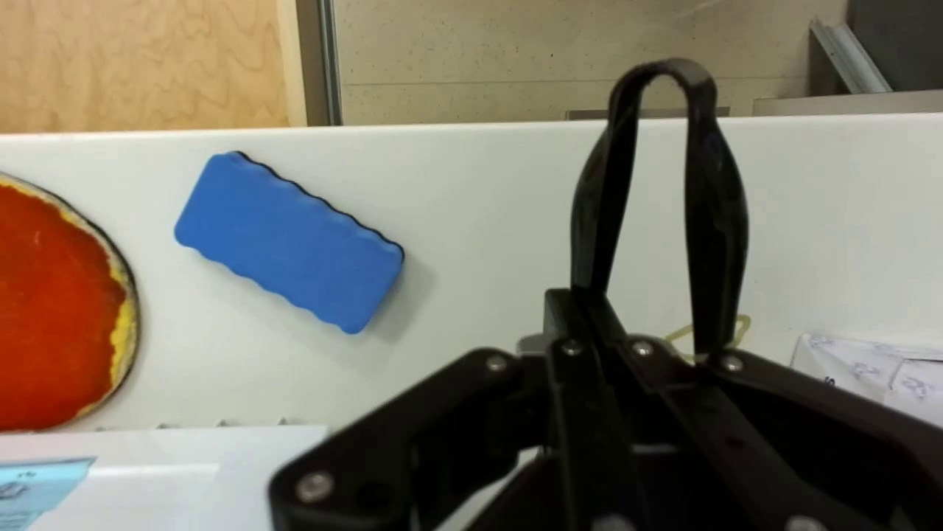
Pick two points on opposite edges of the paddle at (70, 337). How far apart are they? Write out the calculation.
True size ≈ 12.4 cm
Endpoints: (70, 206), (70, 421)
Size in the image = 421 − 206 = 215 px
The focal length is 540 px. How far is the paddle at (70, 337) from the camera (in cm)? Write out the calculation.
Distance from the camera = focal length × true size ÷ size in the image = 540 × 12.4 ÷ 215 = 31.1 cm
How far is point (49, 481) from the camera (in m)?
0.242
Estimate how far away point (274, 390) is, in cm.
32.1
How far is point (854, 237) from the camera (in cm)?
30.5
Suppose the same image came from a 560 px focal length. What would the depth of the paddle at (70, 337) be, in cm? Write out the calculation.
Distance from the camera = focal length × true size ÷ size in the image = 560 × 12.4 ÷ 215 = 32.3 cm
